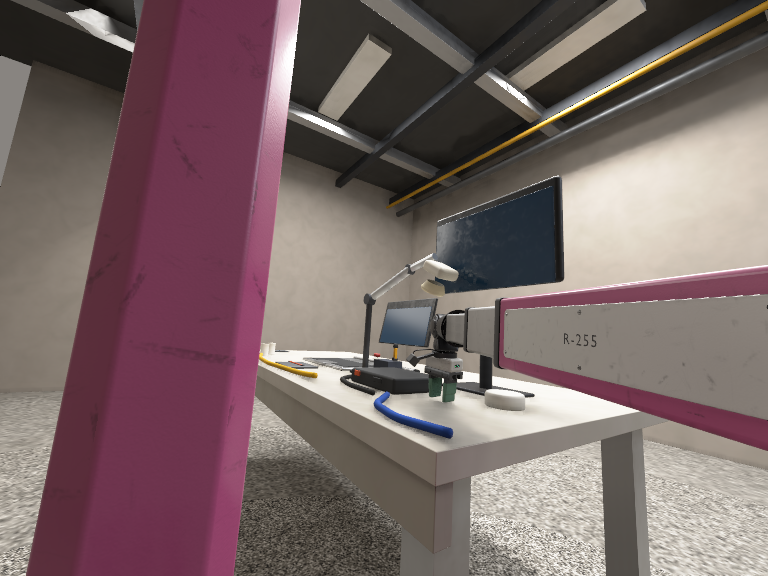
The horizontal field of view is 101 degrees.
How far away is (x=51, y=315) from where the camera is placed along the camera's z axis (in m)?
3.914

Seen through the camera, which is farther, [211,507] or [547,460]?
[547,460]

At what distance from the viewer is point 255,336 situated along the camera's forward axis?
0.097 metres

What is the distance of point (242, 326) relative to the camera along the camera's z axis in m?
0.091

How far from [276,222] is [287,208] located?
0.347 meters

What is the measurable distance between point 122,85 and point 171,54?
621.6 centimetres

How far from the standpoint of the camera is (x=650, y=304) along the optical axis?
235mm

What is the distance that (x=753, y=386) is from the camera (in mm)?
173

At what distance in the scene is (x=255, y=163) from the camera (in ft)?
0.314

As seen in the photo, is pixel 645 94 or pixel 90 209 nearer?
pixel 645 94

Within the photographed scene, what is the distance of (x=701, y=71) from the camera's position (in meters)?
2.990

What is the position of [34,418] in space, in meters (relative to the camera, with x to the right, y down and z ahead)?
(-3.116, 1.164, 2.814)

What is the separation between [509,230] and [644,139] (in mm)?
4038

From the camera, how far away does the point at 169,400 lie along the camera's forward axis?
79 mm

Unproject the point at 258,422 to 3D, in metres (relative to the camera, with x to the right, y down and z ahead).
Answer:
(-1.237, 1.326, 3.110)

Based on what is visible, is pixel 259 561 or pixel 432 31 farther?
pixel 432 31

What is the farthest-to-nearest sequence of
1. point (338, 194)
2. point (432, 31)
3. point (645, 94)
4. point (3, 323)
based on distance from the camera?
point (338, 194), point (3, 323), point (645, 94), point (432, 31)

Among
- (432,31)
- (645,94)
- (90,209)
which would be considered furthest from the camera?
(90,209)

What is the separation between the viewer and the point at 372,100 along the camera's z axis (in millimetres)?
4363

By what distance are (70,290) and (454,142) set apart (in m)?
5.814

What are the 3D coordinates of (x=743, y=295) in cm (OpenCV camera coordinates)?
(20.6, 0.4, 18.1)

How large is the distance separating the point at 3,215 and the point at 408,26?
5.102 m

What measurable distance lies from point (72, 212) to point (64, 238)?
356mm
